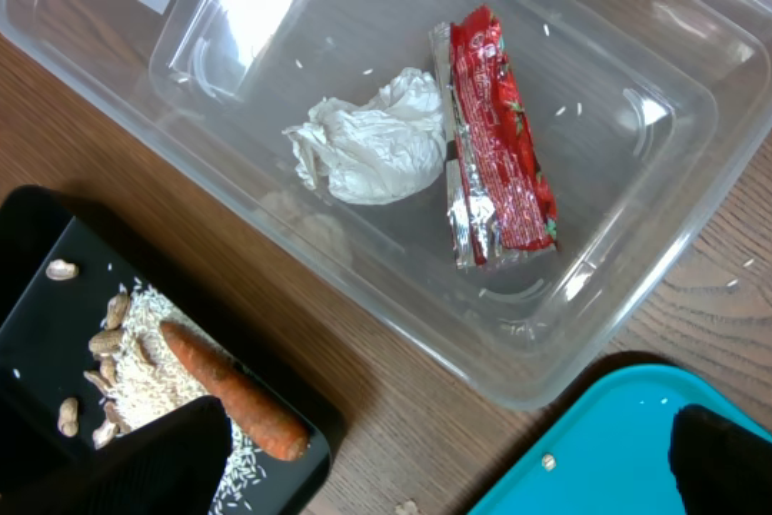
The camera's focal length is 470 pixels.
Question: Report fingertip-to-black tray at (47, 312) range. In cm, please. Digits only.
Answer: 37.8

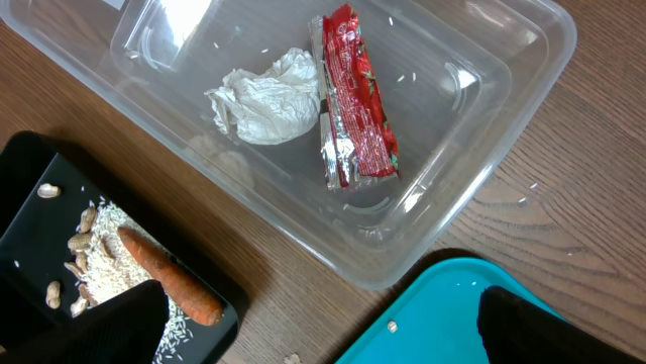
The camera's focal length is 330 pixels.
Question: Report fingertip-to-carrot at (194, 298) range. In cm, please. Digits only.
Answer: 23.6

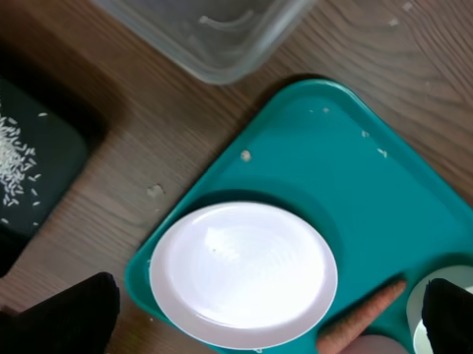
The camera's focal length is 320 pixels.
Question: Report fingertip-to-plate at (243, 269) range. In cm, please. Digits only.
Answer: 24.6

